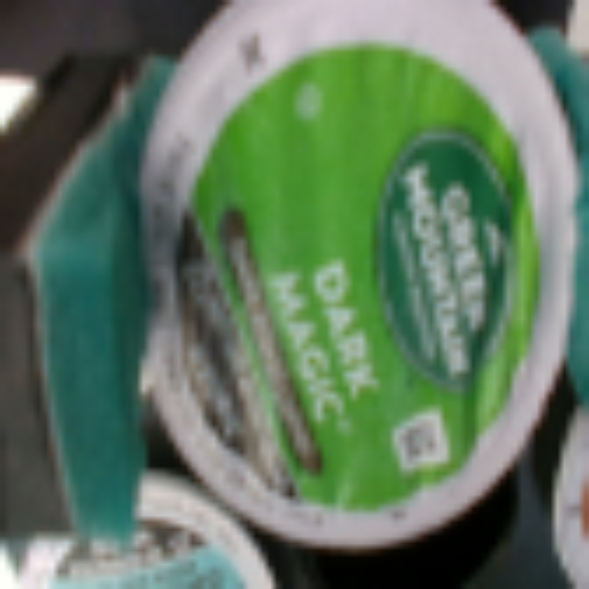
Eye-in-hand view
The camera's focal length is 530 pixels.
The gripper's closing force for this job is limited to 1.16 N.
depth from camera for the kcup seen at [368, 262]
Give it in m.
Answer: From the viewpoint of this photo, the kcup seen at [368, 262] is 0.106 meters away.
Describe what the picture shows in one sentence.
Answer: A Green Mountain Dark Magic coffee pod with a green label sits between dark gripper fingers with teal pads, with parts of other pods visible near the edges.
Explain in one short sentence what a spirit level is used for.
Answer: A spirit level is used to check whether a surface is horizontal or vertical.
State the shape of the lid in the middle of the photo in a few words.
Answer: Round, with a pale rim
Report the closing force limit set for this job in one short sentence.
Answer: The closing force is limited to 1.16 N.
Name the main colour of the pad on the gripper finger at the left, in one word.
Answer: Teal
